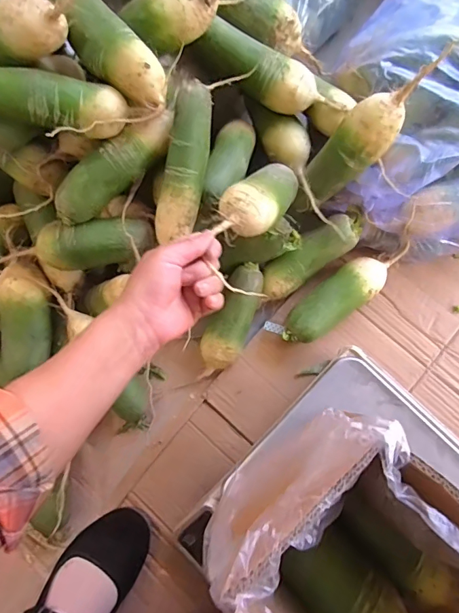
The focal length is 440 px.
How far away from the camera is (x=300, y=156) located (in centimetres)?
59.2

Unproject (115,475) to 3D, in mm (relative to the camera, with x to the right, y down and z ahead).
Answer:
(-153, 228, 599)

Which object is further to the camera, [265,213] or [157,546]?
[157,546]

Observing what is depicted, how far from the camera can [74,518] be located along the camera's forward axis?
1.982 ft

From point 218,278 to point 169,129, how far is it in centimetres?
20.2

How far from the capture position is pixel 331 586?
0.363 meters

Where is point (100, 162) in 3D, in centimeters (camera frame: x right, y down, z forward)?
(-14.2, -15.8, 48.9)

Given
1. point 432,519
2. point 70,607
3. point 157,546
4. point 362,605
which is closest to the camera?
point 432,519

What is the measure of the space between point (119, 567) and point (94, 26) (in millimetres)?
629

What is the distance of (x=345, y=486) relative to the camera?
0.251m

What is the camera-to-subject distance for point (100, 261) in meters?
0.532

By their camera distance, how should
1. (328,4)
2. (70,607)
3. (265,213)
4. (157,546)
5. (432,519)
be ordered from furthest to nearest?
(328,4), (157,546), (70,607), (265,213), (432,519)

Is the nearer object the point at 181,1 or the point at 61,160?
the point at 181,1

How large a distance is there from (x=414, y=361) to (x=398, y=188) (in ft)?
0.784

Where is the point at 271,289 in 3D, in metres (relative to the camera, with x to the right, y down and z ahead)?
(0.058, -0.023, 0.602)

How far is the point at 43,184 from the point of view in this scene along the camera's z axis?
54.5cm

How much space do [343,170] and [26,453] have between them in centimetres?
46.6

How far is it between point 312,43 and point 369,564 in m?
0.701

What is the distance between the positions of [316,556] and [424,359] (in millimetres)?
345

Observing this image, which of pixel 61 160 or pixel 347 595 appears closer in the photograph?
pixel 347 595

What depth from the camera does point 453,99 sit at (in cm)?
54.9

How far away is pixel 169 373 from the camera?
61.6 centimetres

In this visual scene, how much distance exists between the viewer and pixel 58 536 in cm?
59.1
